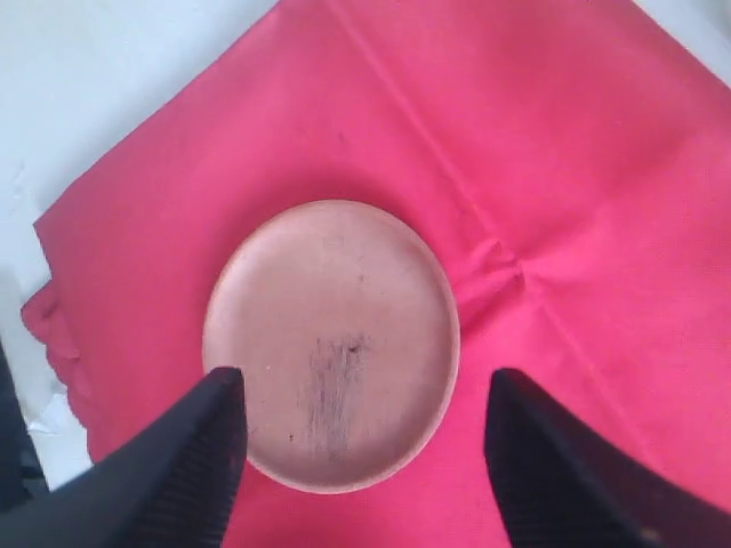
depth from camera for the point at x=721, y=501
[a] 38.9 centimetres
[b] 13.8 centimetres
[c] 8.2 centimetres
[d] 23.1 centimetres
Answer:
[d] 23.1 centimetres
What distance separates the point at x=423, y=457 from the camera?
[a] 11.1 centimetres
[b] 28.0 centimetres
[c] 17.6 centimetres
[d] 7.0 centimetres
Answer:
[b] 28.0 centimetres
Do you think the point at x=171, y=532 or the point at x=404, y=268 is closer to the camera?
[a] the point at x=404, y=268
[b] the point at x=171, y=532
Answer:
[b] the point at x=171, y=532
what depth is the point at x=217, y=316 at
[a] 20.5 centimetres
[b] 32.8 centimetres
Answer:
[b] 32.8 centimetres
